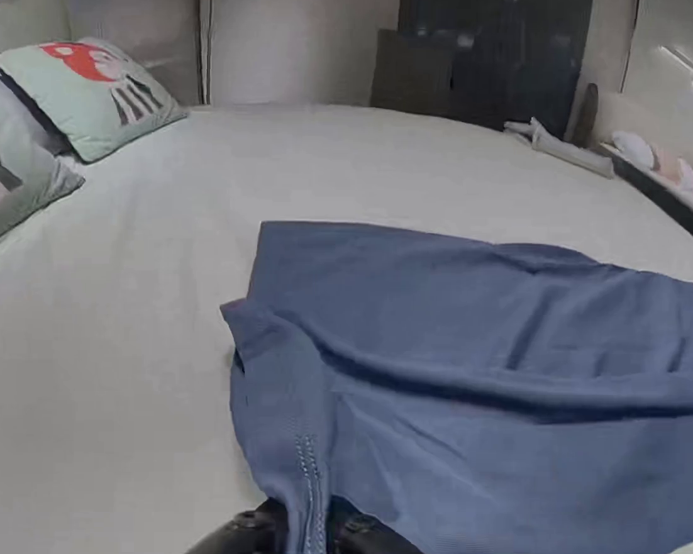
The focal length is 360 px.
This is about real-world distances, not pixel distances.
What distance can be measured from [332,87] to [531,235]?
2.382 metres

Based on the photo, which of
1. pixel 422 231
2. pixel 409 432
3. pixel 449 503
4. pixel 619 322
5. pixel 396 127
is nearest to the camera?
pixel 449 503

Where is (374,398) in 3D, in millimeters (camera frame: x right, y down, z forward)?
(16, 68, 192)

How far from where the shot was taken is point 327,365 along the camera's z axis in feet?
0.680

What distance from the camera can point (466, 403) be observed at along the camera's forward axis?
196 millimetres

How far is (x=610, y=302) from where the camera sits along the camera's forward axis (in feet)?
0.970

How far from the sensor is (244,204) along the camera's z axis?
398 millimetres

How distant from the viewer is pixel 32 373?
0.588ft

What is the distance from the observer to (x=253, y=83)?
2.304m

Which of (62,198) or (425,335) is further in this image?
(62,198)

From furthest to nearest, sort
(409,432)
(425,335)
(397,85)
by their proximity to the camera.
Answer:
(397,85), (425,335), (409,432)

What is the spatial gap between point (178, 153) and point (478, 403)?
630 mm

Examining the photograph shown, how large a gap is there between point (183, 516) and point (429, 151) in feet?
2.312

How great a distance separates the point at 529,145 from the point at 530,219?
656 mm

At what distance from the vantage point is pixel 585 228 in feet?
1.567

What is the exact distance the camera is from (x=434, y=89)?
5.425 feet

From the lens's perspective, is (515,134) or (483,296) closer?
(483,296)

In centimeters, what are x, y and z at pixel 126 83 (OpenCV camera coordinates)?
(-50.9, -50.1, 69.3)

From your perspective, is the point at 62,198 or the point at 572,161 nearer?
the point at 62,198

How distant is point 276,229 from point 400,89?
1625 millimetres

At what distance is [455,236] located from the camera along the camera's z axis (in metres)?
0.361

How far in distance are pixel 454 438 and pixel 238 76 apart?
271.9cm

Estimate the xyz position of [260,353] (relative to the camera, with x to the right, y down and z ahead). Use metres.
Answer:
(-0.049, 0.043, 0.198)
